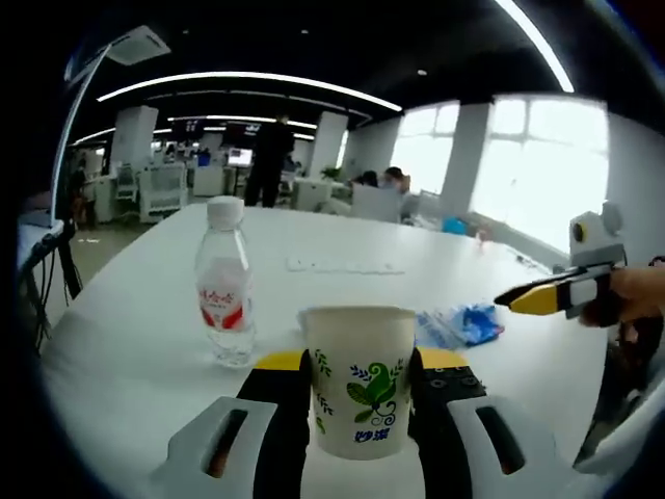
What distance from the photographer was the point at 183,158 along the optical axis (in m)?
2.299

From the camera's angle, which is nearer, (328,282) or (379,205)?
(328,282)

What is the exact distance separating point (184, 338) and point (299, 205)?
2.953 m

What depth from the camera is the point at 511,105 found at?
1.751 metres

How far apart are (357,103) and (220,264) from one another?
17.948 feet

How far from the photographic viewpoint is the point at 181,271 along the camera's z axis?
0.328 m

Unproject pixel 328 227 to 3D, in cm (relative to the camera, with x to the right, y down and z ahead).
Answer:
(-9.7, -11.2, 82.9)

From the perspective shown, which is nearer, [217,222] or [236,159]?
[217,222]

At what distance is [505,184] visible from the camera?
2078 mm

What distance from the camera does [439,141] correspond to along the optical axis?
310.5 cm

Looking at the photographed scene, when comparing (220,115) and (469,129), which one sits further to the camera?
(220,115)

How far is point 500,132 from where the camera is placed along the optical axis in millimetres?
2019

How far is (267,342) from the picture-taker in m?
0.250

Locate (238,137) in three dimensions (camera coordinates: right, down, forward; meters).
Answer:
(-1.674, -1.714, 2.519)

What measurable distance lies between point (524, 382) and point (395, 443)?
30.8cm

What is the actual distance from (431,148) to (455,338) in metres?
3.726

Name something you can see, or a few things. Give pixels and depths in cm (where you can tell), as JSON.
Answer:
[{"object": "white desk", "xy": [125, 342]}, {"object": "blue tissue packet", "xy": [460, 323], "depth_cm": 33.1}]

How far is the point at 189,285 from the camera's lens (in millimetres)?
302
